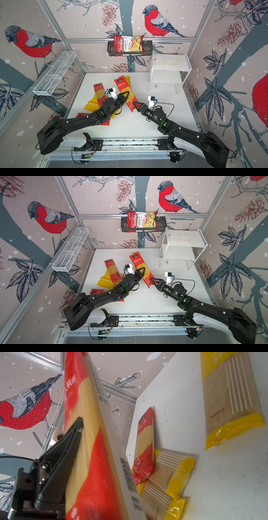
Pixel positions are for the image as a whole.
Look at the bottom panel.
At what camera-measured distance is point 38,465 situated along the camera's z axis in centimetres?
16.2

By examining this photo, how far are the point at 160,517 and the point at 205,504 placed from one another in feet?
0.328

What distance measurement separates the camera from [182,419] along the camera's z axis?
0.433 meters

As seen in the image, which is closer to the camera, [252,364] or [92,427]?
[92,427]

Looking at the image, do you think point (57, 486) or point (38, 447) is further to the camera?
point (38, 447)

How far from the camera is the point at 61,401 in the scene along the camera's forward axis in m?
0.764

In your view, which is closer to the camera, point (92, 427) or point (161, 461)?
point (92, 427)

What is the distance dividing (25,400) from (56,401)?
5.60 inches

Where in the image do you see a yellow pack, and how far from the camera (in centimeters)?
[226,384], 30.4 centimeters

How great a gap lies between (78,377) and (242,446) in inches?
10.17

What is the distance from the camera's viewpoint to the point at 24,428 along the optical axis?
2.161 ft

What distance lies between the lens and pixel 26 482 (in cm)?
14.6

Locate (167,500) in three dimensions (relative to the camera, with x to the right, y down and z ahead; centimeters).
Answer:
(7.1, 13.0, 33.9)

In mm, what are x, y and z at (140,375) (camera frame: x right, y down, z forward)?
(23, -269, 779)

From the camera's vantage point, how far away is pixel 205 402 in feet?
1.116

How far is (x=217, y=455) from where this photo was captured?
0.300 m

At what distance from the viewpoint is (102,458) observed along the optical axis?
0.101 meters

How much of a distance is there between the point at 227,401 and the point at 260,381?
0.161ft
